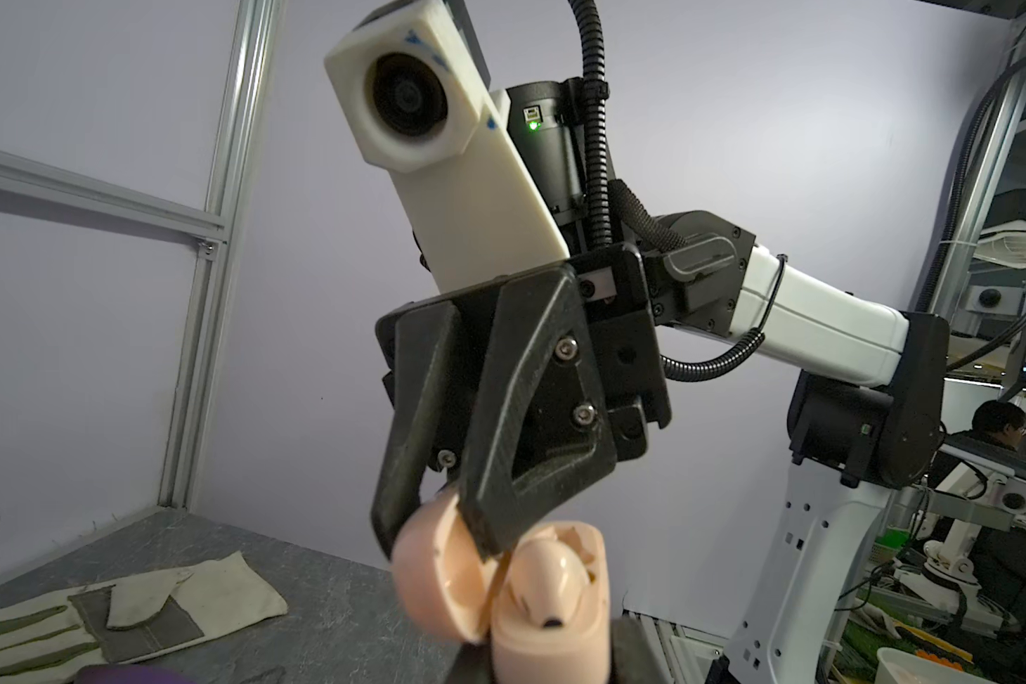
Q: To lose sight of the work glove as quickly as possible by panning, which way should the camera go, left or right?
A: Right.
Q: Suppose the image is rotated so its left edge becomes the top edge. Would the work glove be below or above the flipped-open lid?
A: Above.
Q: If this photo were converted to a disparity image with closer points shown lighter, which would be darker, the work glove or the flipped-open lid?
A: The work glove.
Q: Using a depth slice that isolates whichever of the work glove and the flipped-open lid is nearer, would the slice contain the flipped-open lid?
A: Yes.
